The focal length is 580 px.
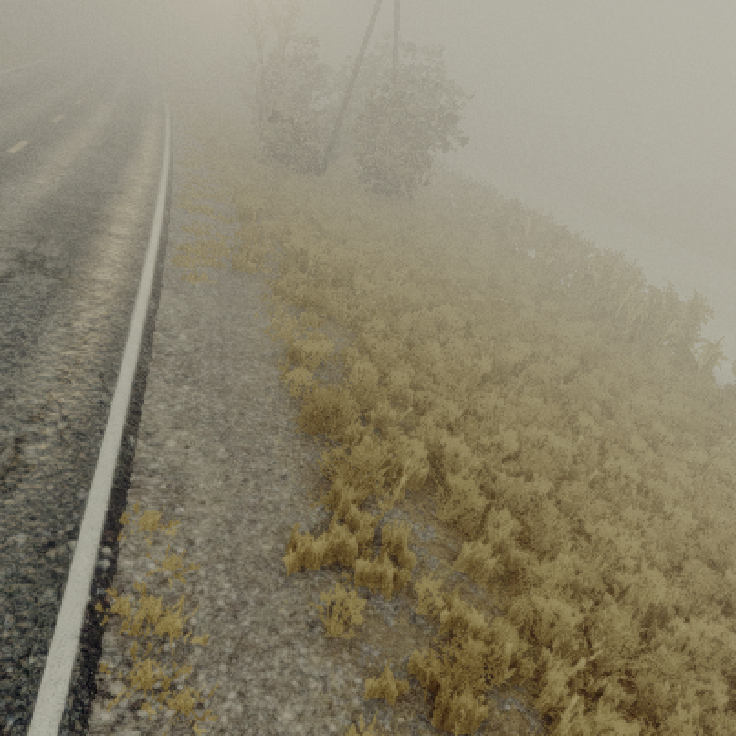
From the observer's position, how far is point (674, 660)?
576 centimetres

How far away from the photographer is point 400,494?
738 centimetres

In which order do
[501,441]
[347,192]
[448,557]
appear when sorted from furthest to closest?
[347,192], [501,441], [448,557]

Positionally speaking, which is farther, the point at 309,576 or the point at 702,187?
the point at 702,187

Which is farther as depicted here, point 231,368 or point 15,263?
point 15,263

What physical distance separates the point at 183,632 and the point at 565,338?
11.2 m

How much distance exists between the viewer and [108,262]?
10978mm

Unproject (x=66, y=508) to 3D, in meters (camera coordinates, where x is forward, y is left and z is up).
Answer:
(5.82, 2.68, -1.21)

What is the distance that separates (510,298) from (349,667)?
40.9ft

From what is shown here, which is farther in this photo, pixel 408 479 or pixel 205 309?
pixel 205 309

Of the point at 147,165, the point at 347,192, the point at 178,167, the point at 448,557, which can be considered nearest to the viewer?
the point at 448,557

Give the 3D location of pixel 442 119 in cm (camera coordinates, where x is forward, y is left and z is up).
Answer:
(2333, -318, 1055)

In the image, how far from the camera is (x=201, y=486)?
6.76 meters

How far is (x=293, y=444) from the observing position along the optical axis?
784 centimetres

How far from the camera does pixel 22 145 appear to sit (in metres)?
16.3

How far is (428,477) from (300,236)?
8703 millimetres

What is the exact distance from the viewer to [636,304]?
15941mm

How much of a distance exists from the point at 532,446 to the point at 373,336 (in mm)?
4010

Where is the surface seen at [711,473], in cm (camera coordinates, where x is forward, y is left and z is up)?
(987, -593, -179)

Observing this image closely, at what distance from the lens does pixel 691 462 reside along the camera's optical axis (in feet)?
33.5

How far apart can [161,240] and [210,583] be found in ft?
30.4

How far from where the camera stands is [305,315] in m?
11.2
